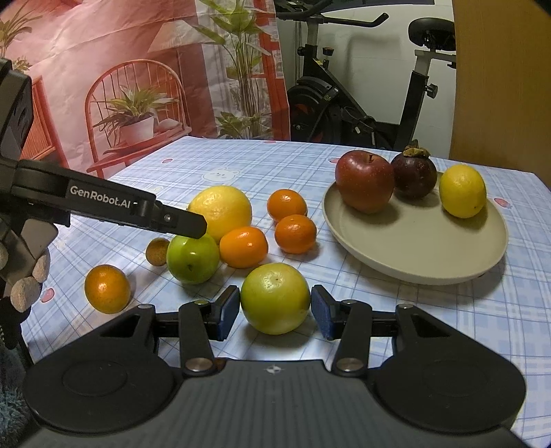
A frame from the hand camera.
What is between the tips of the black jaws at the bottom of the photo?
A round yellow-green fruit
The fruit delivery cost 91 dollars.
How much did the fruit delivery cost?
91 dollars
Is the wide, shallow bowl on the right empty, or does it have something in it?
The bowl is not empty; it has a few pieces of fruit along its far edge.
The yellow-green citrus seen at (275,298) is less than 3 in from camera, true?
Nope
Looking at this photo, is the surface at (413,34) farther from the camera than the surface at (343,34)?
Nope
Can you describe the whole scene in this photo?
Round fruits in green, orange, yellow and dark red sit on a table with a pale checked covering, some loose and some in a shallow bowl. Black gripper parts reach in from the left and the bottom of the view. Behind the table are an exercise bike, potted plants and a red chair.
